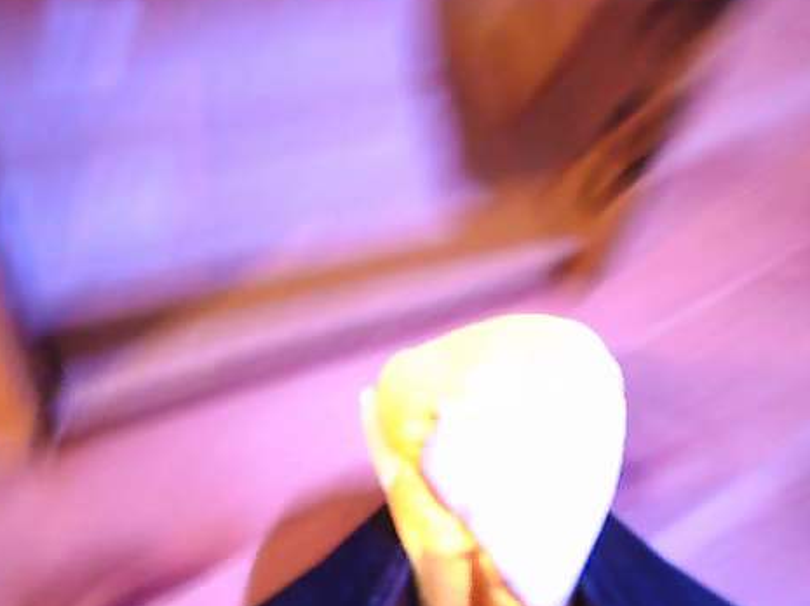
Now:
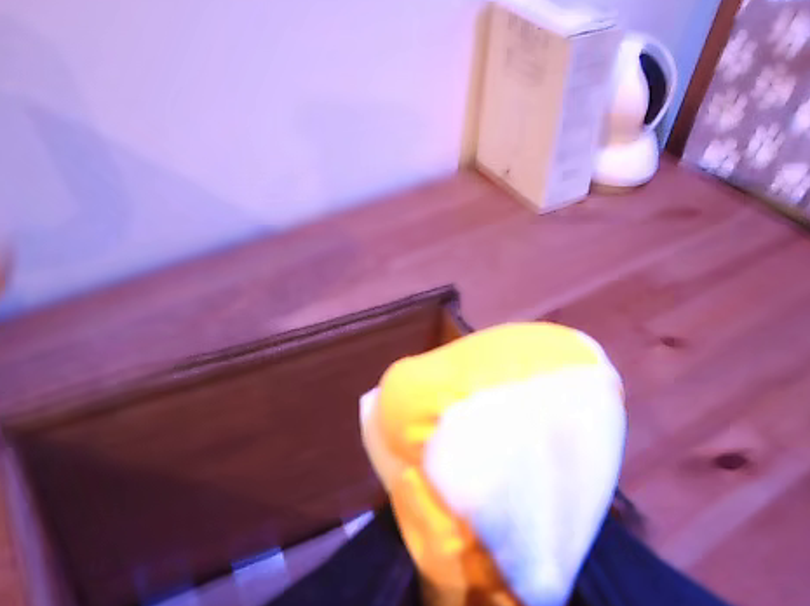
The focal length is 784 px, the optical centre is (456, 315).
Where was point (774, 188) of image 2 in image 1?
out of view
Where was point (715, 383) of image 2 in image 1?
[800, 0]
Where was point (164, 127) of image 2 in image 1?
out of view
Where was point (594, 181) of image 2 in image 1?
out of view
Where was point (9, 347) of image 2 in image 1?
out of view
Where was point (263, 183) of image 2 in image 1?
out of view
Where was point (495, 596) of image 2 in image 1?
moved
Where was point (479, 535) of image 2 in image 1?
moved
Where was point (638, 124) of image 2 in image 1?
out of view
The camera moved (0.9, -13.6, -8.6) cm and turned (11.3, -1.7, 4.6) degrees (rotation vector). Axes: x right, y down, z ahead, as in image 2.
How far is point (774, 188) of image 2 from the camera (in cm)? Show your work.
In image 1: out of view, so can't triangulate
Estimated depth ~ 66.6 cm
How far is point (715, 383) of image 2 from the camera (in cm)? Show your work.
In image 1: (800, 0)
Lens distortion: small
With the camera's turn undone = (800, 0) rotated by (-11.3, 1.7, -4.6) degrees = (787, 140)
Disparity in y = 140 - 383 = -243 px
Pixels from centre = 140 - 315 = -175 px
Depth = (focal length * move down - pixels from centre * move ahead) / disparity = (784 * (-13.6) - (-175) * (-8.6)) / (-243) = (-10662.4 - 1505) / (-243) = -12167.4 / (-243) = 50.1 cm
